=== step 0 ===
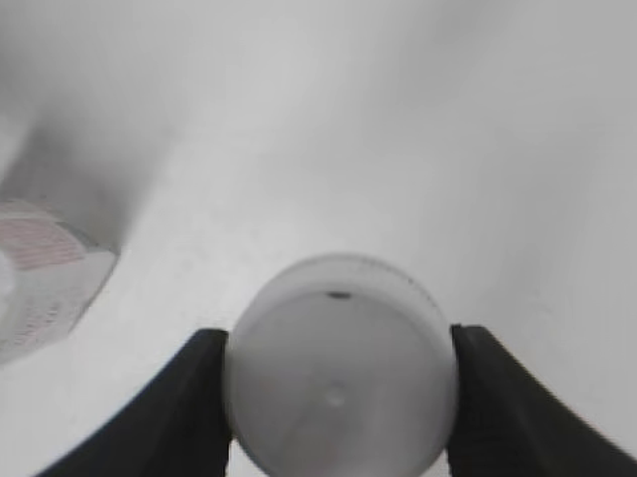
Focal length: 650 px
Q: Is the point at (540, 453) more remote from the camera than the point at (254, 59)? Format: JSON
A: {"result": false}
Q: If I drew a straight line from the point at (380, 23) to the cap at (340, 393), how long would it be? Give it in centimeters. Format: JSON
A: {"result_cm": 23.1}
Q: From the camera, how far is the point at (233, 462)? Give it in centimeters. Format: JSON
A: {"result_cm": 31.7}
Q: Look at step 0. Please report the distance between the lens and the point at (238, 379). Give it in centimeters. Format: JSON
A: {"result_cm": 10.2}
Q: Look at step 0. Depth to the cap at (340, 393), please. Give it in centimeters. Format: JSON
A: {"result_cm": 9.9}
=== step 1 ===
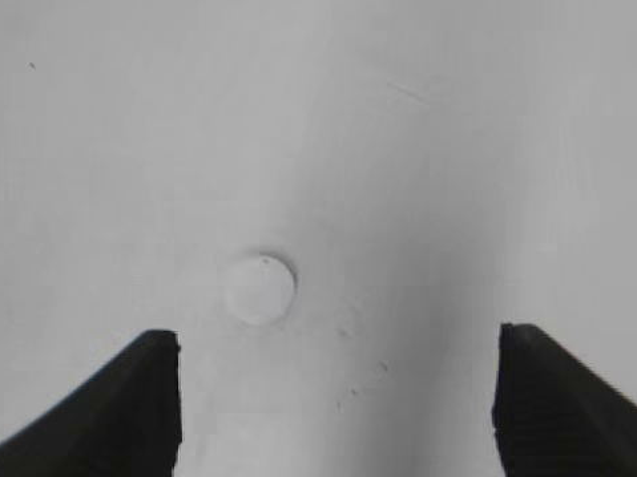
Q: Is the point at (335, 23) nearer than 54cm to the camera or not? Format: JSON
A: {"result": true}
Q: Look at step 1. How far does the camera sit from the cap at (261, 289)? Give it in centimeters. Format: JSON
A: {"result_cm": 36.3}
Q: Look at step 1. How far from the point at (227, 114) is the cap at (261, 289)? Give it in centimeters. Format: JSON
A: {"result_cm": 10.4}
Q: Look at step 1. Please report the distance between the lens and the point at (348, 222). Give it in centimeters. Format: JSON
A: {"result_cm": 37.1}
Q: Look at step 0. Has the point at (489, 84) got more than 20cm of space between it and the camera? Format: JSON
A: {"result": true}
